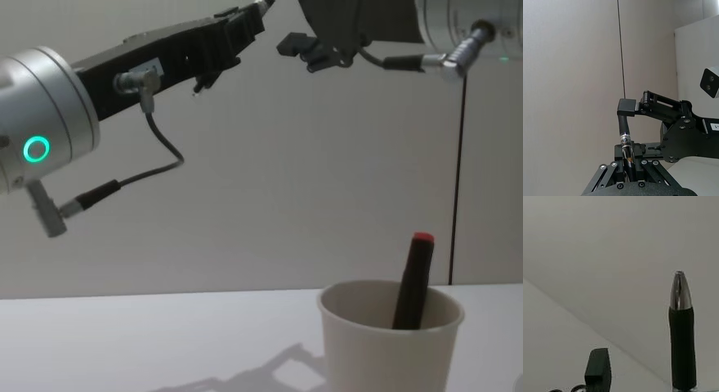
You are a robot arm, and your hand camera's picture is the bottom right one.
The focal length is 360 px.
Prompt: How far away does the pen at 678,340 sit from the point where this was shot?
(A) 482 millimetres
(B) 270 millimetres
(C) 151 millimetres
(D) 84 millimetres
Response: (C) 151 millimetres

Prompt: is the point at 550,294 more distant from the lens than the point at 683,306
(A) Yes
(B) No
Response: (A) Yes

Prompt: Find the distance between the point at 697,234 and the camera.
(A) 943 millimetres
(B) 437 millimetres
(C) 94 millimetres
(D) 202 millimetres
Response: (B) 437 millimetres

Prompt: Distance from the point at 697,234 to the pen at 678,340?
(A) 599 millimetres
(B) 309 millimetres
Response: (B) 309 millimetres

Prompt: How much distance separates the camera from the point at 629,328?
(A) 784 millimetres
(B) 1264 millimetres
Response: (A) 784 millimetres

